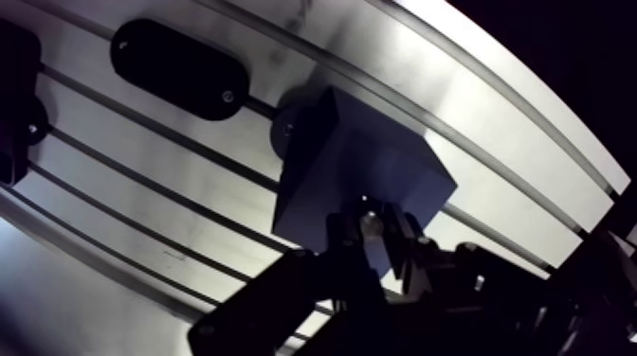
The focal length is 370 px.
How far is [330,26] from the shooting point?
0.211 metres

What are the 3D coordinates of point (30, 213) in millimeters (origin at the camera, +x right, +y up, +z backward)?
(-288, -34, -303)

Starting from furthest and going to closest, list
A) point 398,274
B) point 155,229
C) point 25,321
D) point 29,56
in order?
point 25,321 > point 155,229 > point 29,56 > point 398,274

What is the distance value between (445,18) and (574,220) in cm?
22.4

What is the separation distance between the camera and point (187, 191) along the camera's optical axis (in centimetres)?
27.6

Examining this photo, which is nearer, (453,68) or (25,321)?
(453,68)

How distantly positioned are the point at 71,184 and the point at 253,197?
17.1cm

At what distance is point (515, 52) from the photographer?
214mm

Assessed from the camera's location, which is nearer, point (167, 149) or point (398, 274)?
point (398, 274)

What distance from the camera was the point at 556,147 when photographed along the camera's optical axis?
23.8cm

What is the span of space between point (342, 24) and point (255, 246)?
0.614 ft

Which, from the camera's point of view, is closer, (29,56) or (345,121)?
(345,121)

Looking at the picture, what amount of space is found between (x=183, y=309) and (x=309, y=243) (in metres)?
0.212

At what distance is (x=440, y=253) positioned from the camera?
12.9 centimetres

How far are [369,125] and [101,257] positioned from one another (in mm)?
294

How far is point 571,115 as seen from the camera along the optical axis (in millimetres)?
224

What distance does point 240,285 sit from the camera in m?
0.322

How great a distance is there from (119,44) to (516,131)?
0.938 feet

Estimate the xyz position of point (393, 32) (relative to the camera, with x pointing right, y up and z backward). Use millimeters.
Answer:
(56, 94, -210)

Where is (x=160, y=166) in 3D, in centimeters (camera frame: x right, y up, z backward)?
(-11.1, 1.2, -26.6)

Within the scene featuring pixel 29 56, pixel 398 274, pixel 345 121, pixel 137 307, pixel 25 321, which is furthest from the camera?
pixel 25 321

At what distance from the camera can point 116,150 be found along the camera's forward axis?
261mm

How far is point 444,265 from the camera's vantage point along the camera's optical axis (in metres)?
0.112
